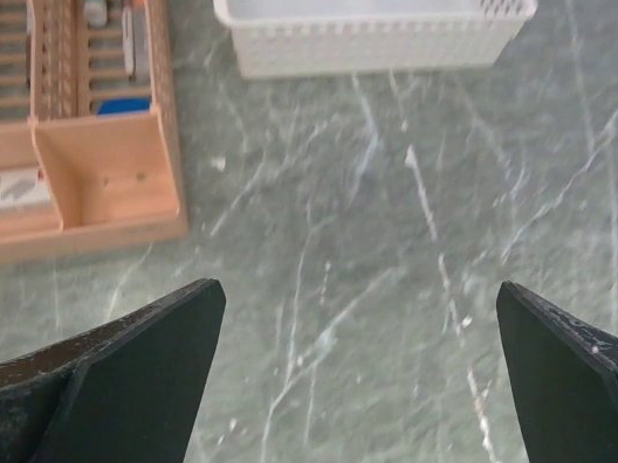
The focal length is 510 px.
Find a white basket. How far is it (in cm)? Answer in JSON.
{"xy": [440, 25], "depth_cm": 46.4}
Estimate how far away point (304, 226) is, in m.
0.44
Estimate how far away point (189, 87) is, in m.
0.48
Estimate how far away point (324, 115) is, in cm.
49.1
